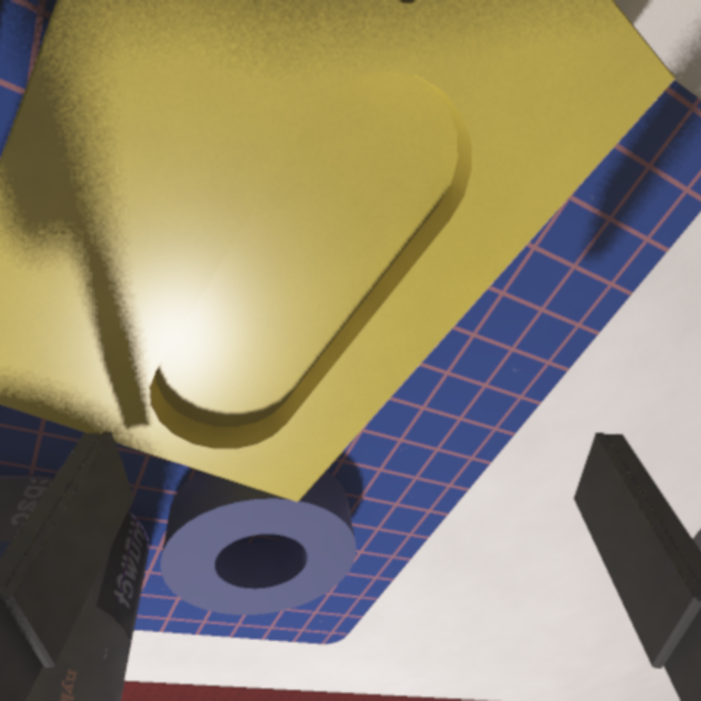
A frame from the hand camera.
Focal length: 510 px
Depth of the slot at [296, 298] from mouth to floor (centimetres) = 0.9
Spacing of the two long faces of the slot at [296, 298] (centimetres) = 3.6
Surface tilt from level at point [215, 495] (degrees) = 90
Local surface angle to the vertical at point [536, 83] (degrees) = 90
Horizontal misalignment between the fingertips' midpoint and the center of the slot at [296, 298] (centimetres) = 3.3
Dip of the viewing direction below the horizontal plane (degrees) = 54
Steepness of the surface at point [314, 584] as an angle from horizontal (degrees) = 0
